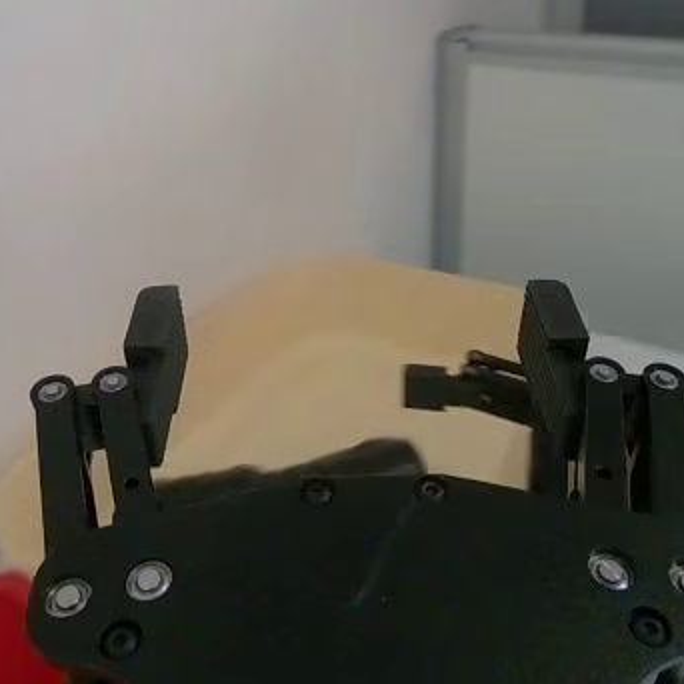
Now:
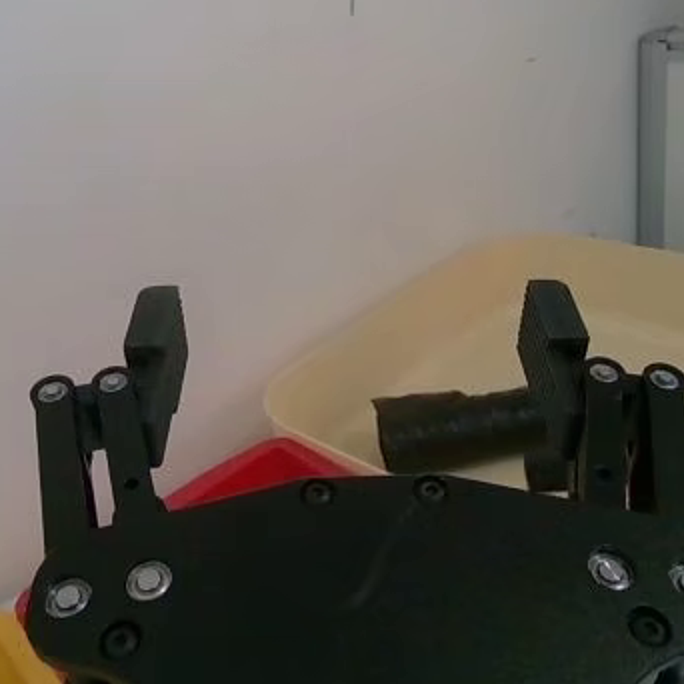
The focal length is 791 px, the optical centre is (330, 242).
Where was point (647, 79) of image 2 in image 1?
[449, 80]
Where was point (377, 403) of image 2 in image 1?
hidden
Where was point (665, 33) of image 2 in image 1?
[464, 31]
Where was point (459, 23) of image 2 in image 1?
[247, 8]
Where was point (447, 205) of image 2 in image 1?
[234, 226]
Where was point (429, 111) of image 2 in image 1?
[211, 114]
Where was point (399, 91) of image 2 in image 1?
[173, 90]
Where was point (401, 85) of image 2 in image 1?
[175, 82]
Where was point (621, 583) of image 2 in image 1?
on the gripper
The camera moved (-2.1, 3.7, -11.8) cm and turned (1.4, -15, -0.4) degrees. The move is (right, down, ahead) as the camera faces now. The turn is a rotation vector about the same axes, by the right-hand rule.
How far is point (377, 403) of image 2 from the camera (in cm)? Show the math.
Match in image 1: hidden, so can't triangulate
Depth ≈ 59.8 cm
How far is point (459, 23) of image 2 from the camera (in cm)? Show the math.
Match in image 1: (247, 8)
Lens distortion: small
Without the rotation = (247, 8) rotated by (-1.4, 15, 0.4) degrees = (457, 28)
Parallax in y = 28 - 23 = 5 px, too small to triangulate
Depth ≈ 68.4 cm
